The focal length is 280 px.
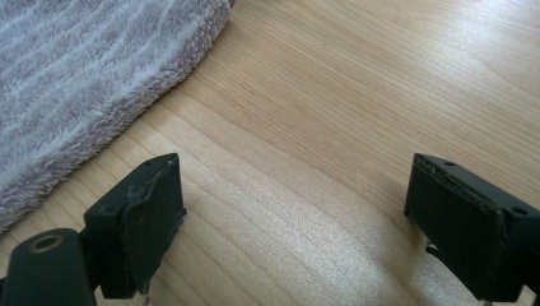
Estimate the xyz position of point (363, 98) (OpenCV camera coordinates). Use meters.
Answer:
(0.043, -0.025, 0.126)

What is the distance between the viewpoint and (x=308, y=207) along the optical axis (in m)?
0.103

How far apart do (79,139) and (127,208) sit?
67mm

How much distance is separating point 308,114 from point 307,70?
0.085ft

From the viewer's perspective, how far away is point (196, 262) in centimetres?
9.4

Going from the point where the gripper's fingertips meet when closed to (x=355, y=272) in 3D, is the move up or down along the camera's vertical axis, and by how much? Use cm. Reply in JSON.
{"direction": "down", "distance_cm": 3.3}

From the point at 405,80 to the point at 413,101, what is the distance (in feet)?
0.040

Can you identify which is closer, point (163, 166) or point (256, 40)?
point (163, 166)

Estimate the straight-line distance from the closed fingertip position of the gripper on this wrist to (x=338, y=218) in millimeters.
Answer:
26

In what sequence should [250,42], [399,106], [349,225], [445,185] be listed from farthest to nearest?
[250,42], [399,106], [349,225], [445,185]

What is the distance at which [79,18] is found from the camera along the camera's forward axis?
0.436ft

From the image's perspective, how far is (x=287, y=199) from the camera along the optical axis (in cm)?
10.4

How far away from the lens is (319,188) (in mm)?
106

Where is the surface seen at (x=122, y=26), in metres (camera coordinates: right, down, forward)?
(-0.068, -0.059, 0.128)

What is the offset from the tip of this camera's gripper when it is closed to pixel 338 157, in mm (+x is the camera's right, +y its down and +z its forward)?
(19, -5, 0)

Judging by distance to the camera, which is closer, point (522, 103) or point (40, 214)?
point (40, 214)

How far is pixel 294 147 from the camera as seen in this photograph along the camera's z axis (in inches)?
4.51

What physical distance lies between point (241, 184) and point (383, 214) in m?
0.054

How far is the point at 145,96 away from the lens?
0.116m

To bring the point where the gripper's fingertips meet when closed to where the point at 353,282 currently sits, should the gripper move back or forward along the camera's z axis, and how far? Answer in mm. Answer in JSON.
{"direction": "back", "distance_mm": 22}

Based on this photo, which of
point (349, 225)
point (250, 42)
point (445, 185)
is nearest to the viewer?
point (445, 185)

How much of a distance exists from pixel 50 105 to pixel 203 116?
60mm

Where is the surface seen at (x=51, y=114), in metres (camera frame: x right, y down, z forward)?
(-0.086, -0.015, 0.109)

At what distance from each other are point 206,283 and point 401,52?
5.43 inches

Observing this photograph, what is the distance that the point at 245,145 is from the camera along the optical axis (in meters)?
0.115

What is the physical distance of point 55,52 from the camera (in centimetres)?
12.4
